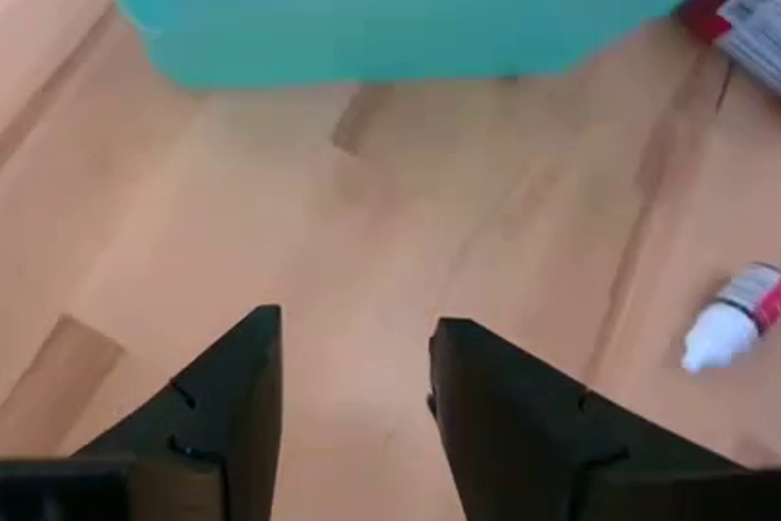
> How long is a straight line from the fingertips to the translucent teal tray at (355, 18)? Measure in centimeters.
Close to 11.1 cm.
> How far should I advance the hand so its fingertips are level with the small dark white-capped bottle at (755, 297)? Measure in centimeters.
9.7 cm more.
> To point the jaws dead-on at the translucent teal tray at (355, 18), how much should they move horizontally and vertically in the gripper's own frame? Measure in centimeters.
To center the translucent teal tray at (355, 18) on the tool axis, the gripper moves 0.4 cm right and 5.1 cm up.
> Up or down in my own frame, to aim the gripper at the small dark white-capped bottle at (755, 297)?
For pointing at the small dark white-capped bottle at (755, 297), the required vertical shift in the gripper's own frame is down.
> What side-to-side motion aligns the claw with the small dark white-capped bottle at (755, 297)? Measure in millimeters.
For the small dark white-capped bottle at (755, 297): 146 mm right.
